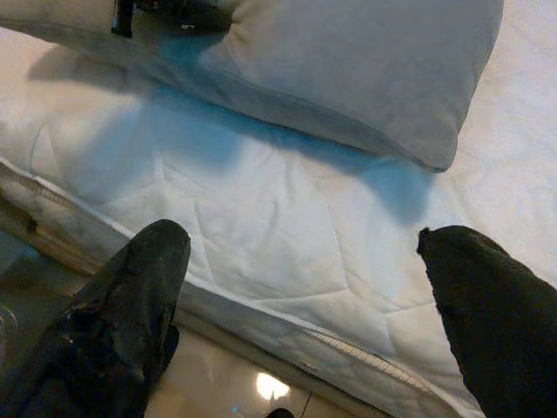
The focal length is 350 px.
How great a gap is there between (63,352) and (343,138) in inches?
9.50

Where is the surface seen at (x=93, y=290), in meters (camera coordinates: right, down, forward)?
(-0.035, 0.015, 0.065)

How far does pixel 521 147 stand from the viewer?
301mm

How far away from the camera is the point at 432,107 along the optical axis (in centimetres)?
21.8

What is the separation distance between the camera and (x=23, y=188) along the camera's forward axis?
1.262ft

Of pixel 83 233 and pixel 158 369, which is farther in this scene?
pixel 83 233

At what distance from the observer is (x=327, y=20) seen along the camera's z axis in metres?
0.223

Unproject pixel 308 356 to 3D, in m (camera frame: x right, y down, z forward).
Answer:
(0.032, 0.161, 0.380)

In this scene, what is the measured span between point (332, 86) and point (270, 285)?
166mm

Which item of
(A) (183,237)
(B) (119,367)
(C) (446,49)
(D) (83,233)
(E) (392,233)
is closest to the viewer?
(B) (119,367)

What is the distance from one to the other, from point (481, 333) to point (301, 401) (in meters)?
0.786

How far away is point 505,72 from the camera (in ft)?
1.119

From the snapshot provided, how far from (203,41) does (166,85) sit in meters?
0.102

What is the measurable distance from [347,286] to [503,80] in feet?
0.825

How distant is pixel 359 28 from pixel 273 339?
0.321 meters

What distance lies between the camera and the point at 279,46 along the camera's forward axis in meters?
0.229

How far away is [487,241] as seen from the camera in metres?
0.085

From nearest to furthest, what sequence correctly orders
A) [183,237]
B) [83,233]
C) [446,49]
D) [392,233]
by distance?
[183,237]
[446,49]
[392,233]
[83,233]

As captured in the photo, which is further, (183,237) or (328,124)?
(328,124)

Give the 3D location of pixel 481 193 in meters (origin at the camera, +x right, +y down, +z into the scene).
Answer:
(0.165, -0.011, 0.285)

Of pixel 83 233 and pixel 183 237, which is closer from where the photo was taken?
pixel 183 237

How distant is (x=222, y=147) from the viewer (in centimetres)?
31.2

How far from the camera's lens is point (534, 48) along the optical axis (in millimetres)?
357
